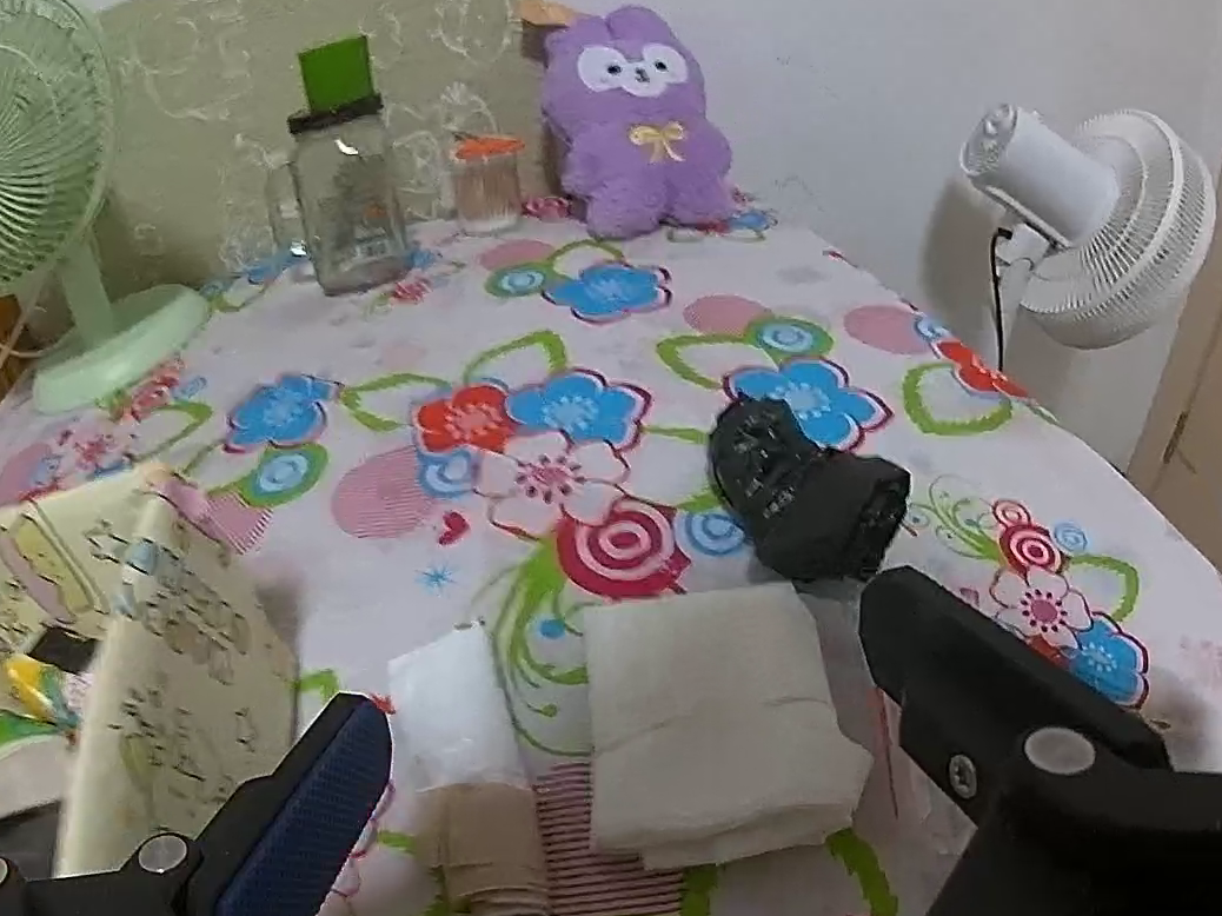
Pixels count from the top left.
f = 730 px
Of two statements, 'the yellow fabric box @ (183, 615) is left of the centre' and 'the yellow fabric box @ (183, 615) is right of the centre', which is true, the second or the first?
The first.
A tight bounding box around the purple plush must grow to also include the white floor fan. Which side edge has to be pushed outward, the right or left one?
Right.
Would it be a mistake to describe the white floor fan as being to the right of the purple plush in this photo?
No.
